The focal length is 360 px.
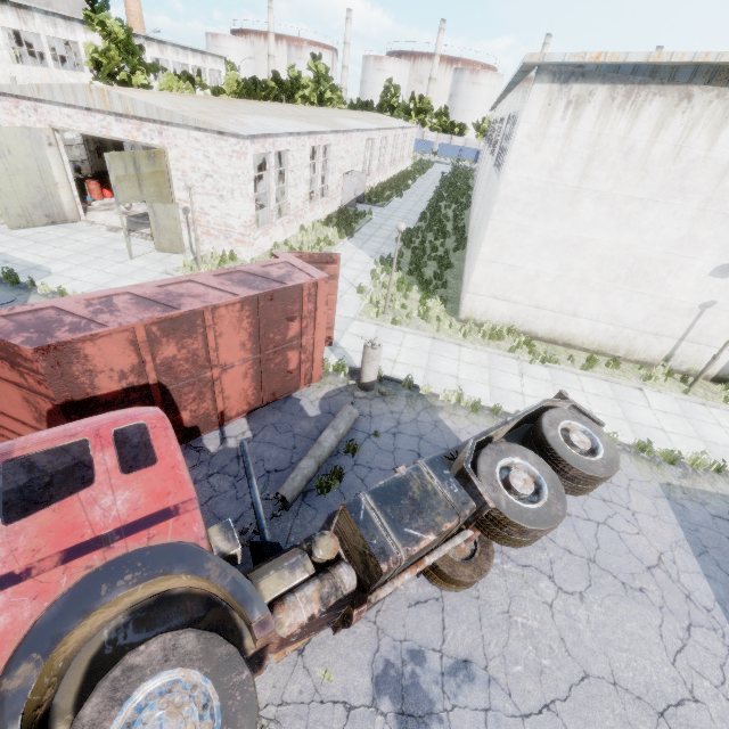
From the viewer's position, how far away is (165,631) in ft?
9.80

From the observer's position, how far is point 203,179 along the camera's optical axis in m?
15.3

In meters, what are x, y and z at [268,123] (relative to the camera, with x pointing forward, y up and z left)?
(17.39, 11.49, 4.59)

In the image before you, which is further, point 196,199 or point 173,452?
point 196,199

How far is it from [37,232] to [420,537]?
69.4 feet

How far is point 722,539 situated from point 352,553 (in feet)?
28.6

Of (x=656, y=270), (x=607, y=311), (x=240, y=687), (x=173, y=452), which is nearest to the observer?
(x=240, y=687)

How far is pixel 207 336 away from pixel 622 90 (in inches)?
484

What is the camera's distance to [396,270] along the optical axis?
17.9 meters

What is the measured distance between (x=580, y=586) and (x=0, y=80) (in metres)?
54.0

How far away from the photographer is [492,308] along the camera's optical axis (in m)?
13.8

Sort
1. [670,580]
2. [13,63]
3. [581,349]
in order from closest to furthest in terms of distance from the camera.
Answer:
[670,580]
[581,349]
[13,63]

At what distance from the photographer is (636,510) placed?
26.5 feet

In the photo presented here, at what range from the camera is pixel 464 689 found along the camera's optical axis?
5.15 meters

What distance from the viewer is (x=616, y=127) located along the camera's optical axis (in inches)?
400

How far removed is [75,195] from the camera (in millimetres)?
17469

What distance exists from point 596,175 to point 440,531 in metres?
11.8

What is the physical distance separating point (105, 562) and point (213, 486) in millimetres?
4214

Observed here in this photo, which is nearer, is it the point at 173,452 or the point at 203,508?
the point at 173,452

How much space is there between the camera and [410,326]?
1368 cm

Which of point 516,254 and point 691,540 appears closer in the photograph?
point 691,540

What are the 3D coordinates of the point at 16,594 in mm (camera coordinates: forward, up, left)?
(2867, -1805, 2737)

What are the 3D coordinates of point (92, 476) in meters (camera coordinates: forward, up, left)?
(4.82, -1.48, 3.59)
